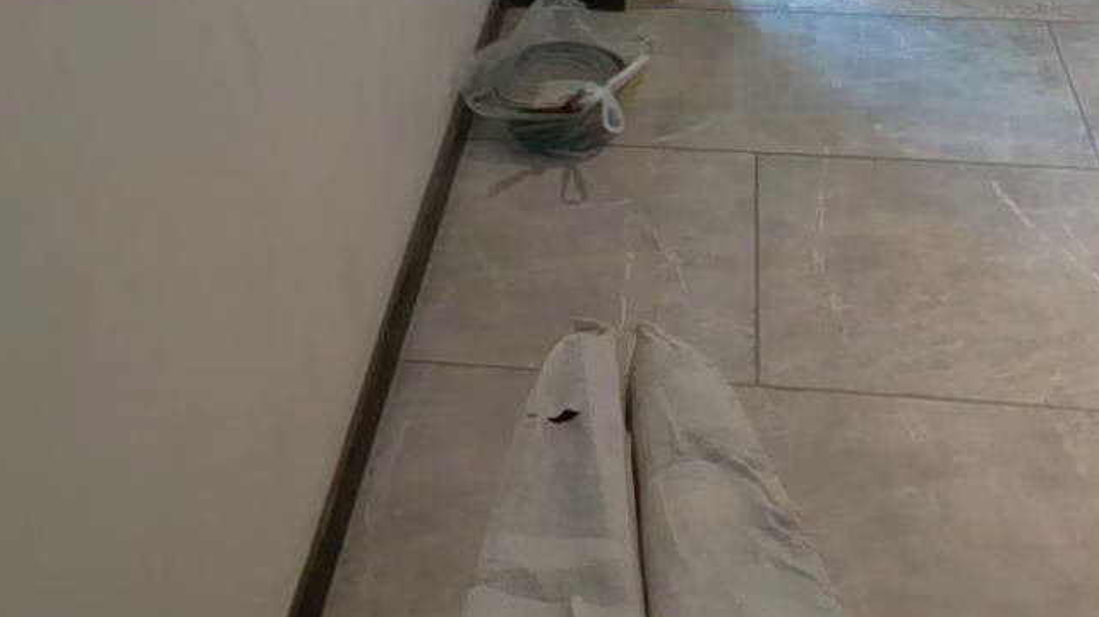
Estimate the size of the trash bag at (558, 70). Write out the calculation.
Actual size ≈ 17.9 cm
Opposite edges: (516, 140), (591, 17)
Apparent size = √((591 − 516)² + (140 − 17)²) = 144 px
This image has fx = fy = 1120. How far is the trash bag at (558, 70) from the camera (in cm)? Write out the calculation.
Depth = focal length × actual size / apparent size = 1120 × 17.9 / 144 = 139.2 cm
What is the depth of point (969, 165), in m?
1.346
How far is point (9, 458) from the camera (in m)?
0.499
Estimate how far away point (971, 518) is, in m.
0.982
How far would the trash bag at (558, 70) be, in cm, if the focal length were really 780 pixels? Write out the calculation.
Depth = focal length × actual size / apparent size = 780 × 17.9 / 144 = 97.0 cm
